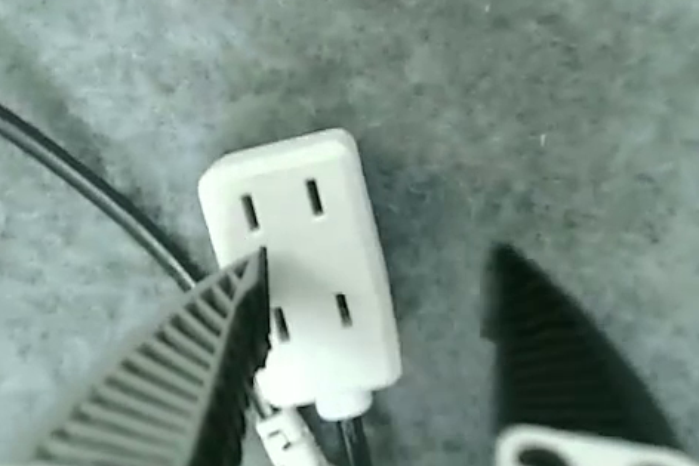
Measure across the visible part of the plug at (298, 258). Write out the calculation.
True size ≈ 5.7 cm
Edge pixels: (271, 143), (338, 419)
Apparent size = sqrt((338 - 271)^2 + (419 - 143)^2) = 284 px
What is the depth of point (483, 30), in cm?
13.3
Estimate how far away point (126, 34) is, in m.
0.128
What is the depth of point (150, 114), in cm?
13.1
